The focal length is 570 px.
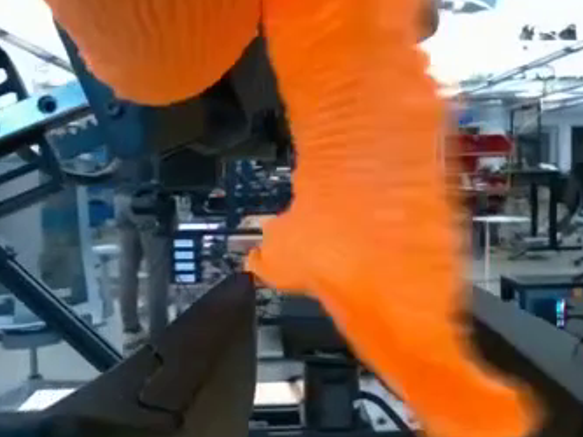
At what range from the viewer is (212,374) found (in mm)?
69

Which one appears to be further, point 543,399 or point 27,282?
point 27,282

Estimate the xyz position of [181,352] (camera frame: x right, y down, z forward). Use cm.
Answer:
(-1.4, 1.7, 7.2)

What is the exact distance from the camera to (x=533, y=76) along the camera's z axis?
14.820 feet

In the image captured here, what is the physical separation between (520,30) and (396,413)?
4.58m

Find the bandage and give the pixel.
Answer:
(254, 2)

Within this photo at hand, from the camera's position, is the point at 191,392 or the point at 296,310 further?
the point at 296,310

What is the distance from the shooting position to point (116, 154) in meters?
0.20

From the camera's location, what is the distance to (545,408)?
0.221ft

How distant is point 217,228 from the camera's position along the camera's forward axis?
6.966ft

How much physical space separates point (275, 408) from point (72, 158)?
1.491 ft

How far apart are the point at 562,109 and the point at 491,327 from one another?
499.3 cm

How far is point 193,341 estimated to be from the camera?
0.07m

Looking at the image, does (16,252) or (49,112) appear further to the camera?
(16,252)

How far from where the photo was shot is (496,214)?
471.1 centimetres

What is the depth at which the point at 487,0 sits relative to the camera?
4.51 metres

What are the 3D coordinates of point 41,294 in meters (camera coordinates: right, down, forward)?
(-0.234, 0.071, 0.527)

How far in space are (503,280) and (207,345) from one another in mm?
2775
